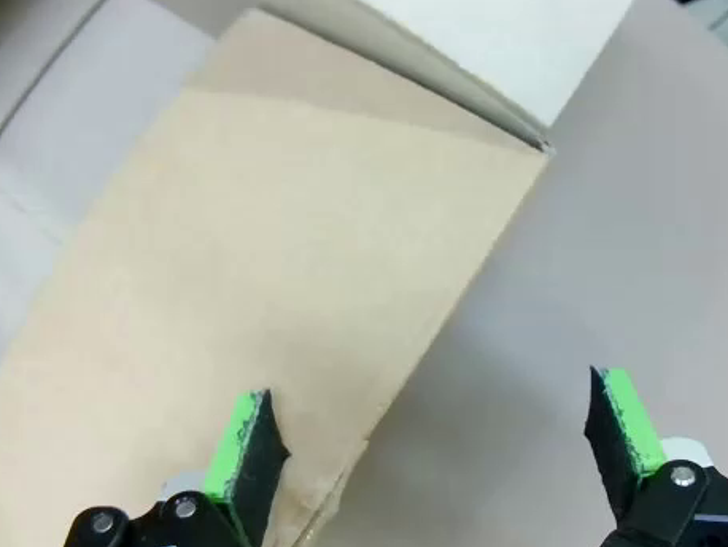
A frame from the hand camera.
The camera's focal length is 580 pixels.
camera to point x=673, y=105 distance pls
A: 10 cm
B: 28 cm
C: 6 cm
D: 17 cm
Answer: B
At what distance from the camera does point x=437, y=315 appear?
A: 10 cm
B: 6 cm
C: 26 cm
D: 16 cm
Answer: D
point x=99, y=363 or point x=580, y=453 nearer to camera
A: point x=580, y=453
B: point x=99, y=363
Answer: B
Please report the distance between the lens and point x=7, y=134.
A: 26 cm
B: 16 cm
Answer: A
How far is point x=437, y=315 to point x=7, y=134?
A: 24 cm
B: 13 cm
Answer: A
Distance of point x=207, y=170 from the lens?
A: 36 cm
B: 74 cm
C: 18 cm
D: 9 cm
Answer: C
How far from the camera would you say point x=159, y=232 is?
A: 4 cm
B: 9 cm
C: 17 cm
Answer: C
